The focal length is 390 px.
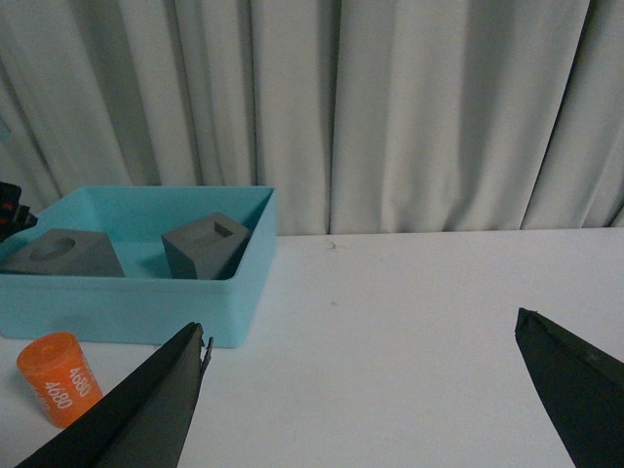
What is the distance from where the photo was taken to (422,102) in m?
0.544

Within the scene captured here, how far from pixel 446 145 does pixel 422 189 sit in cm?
7.6

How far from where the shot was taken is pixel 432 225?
0.654 meters

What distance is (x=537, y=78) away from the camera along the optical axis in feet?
1.672

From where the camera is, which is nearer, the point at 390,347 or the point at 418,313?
the point at 390,347

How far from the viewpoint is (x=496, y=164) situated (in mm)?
583

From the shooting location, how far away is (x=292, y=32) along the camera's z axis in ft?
1.608

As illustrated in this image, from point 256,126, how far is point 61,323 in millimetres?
351

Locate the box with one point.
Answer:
[147, 307]

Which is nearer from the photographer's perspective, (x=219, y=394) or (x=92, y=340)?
(x=219, y=394)

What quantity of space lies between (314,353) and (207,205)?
289 millimetres

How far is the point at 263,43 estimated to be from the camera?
0.489m

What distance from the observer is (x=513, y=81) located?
513 mm

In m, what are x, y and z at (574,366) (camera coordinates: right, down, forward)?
(0.054, 0.026, 0.080)

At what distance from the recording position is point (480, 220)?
0.647 metres

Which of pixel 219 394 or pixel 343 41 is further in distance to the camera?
pixel 343 41

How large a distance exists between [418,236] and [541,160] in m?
0.214

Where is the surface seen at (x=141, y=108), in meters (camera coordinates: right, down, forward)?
(-0.246, -0.188, 0.556)
